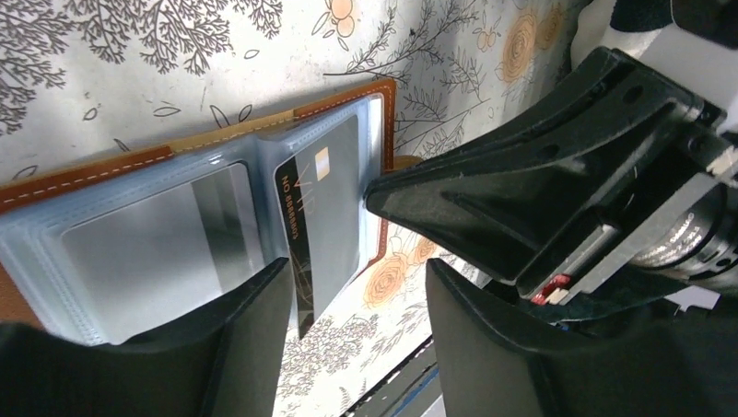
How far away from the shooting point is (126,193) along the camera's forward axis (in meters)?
0.109

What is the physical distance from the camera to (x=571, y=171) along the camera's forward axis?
0.156 metres

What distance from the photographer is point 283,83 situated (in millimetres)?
142

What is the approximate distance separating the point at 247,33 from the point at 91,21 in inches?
1.67

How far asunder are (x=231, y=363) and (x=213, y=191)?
0.066m

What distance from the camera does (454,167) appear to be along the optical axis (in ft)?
0.558

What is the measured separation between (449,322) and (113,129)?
10.8cm

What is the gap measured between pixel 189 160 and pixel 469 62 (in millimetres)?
162

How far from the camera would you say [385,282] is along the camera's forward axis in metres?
0.255

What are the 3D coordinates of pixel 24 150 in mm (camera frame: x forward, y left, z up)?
(97, 86, 14)

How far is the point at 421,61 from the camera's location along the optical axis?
0.191 m

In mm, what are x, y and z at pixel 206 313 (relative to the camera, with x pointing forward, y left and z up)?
(89, 37, -24)

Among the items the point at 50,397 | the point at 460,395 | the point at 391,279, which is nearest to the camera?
the point at 50,397

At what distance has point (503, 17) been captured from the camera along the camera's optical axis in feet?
0.742

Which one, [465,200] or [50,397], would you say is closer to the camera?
[50,397]

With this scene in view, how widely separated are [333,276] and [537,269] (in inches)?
3.62

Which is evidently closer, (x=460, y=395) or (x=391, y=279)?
(x=460, y=395)

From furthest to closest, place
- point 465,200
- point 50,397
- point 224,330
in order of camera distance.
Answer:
point 465,200
point 224,330
point 50,397

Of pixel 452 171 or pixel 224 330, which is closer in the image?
pixel 224 330

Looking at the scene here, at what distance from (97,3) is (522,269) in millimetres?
179

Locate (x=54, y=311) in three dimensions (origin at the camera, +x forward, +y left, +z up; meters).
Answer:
(0.107, 0.086, -0.028)

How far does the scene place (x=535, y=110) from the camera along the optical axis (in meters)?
0.174

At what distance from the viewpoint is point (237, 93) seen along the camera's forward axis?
13.1 centimetres
